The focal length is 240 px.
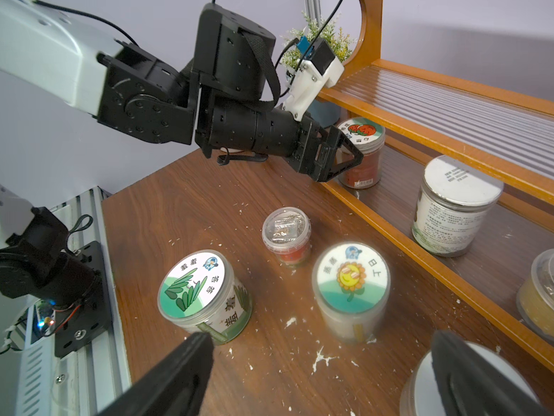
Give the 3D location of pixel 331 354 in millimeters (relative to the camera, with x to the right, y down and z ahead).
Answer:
(69, 168, 285)

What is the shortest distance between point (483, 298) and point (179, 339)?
40.2 cm

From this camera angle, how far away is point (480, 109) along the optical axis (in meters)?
0.261

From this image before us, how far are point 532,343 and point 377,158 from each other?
0.291 m

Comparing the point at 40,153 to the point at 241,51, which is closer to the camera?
the point at 241,51

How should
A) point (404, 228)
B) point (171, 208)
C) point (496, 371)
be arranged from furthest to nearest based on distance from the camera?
point (171, 208) → point (404, 228) → point (496, 371)

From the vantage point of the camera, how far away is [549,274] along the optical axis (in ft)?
0.655

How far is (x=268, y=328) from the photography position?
32.9 centimetres

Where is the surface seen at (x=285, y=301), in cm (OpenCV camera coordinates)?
(1.6, 12.7, 34.8)

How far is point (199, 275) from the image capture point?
1.007 feet

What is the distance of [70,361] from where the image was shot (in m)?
0.384

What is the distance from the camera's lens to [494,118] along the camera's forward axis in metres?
0.246

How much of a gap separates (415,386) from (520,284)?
22.4 centimetres

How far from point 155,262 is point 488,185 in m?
0.520

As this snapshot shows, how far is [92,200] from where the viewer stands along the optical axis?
653mm

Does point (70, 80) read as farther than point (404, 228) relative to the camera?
No

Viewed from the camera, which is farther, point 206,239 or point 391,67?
point 206,239

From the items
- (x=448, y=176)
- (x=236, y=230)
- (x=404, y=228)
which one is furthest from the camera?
(x=236, y=230)

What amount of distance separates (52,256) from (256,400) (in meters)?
0.351

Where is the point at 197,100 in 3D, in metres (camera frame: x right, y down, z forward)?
(-0.079, -0.104, 0.264)

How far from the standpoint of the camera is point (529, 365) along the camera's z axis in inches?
8.48

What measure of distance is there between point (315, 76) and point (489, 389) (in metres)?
0.318

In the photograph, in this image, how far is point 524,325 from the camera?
0.759 feet
